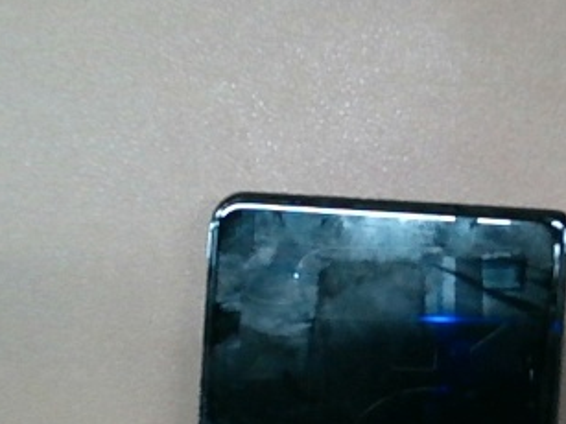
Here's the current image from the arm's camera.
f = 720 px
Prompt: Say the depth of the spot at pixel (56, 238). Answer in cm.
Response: 16.6 cm.

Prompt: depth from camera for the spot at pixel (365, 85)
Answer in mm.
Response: 152 mm.

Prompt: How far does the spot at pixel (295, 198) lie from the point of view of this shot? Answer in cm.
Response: 14.4 cm.

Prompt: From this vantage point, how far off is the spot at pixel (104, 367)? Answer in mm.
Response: 162 mm.

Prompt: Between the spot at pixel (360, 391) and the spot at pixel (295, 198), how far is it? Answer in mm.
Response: 40 mm.

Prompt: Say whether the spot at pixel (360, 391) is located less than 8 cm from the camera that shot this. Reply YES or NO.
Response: NO.

